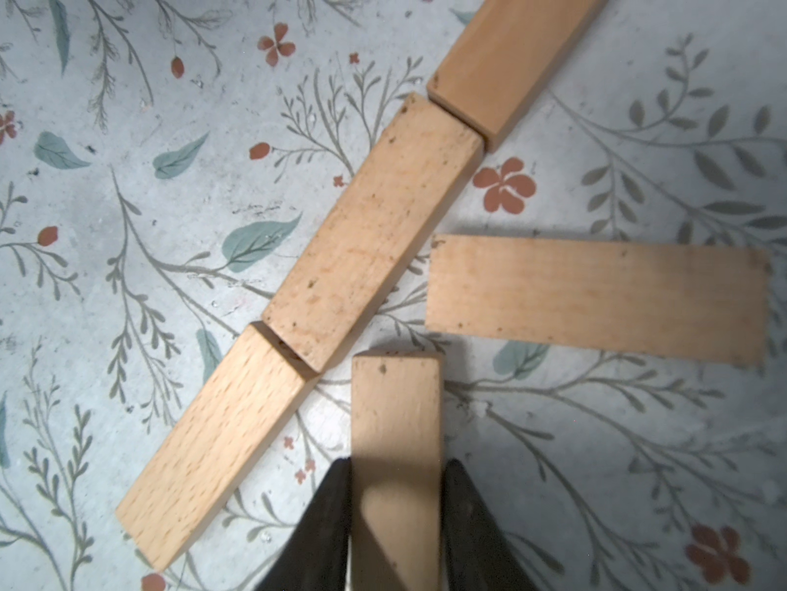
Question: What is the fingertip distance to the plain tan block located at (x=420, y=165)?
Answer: 82 millimetres

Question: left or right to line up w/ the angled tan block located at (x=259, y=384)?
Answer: Left

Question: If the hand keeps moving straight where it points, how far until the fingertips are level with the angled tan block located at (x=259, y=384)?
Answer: 12 millimetres

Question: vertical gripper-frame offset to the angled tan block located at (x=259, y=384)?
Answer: Up 21 millimetres

